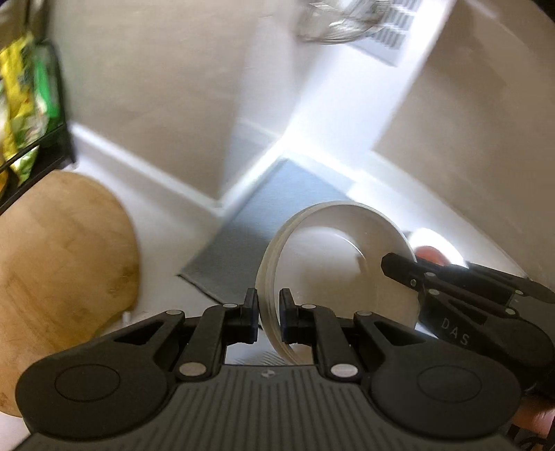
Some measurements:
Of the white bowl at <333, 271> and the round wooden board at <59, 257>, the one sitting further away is the round wooden board.
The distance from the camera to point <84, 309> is 213mm.
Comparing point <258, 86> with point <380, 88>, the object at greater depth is point <380, 88>.
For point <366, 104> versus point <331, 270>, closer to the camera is point <331, 270>.
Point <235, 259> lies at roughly 323mm from the camera.
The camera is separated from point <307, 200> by 426mm.
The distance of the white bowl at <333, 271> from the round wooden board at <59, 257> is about 308mm.
